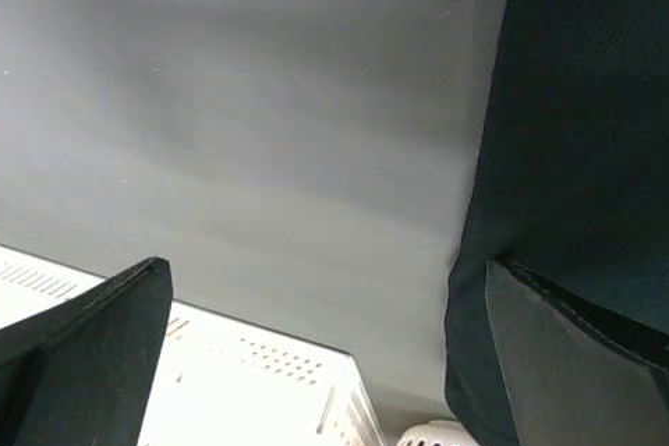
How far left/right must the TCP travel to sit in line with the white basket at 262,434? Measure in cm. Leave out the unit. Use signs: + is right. -3.1
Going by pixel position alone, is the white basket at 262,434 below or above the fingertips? below
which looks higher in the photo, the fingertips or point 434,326 the fingertips
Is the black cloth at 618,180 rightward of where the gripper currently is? yes
